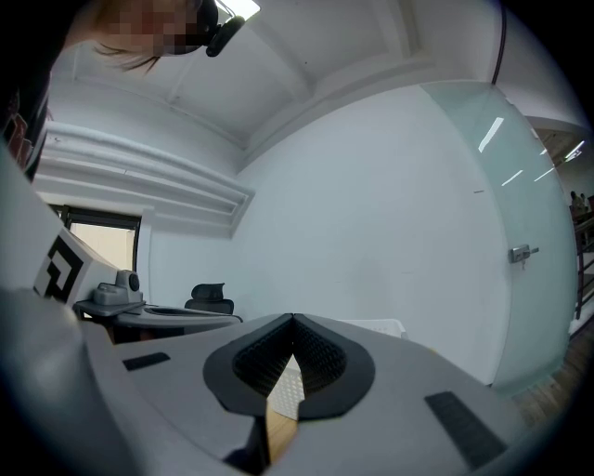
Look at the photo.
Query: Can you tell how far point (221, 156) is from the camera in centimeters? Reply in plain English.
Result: Around 161.3 centimetres.
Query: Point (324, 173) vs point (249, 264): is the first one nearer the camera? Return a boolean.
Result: True
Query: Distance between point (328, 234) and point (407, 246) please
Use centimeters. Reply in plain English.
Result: Best guess: 51.8 centimetres.
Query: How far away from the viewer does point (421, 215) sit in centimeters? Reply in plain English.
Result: Close to 64.7 centimetres.
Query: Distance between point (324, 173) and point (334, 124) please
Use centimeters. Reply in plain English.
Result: About 51.2 centimetres apart.
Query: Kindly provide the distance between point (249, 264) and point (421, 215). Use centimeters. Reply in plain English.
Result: Best guess: 150.5 centimetres.
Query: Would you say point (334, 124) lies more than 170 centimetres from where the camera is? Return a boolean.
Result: False
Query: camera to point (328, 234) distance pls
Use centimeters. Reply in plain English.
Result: Around 97.8 centimetres.
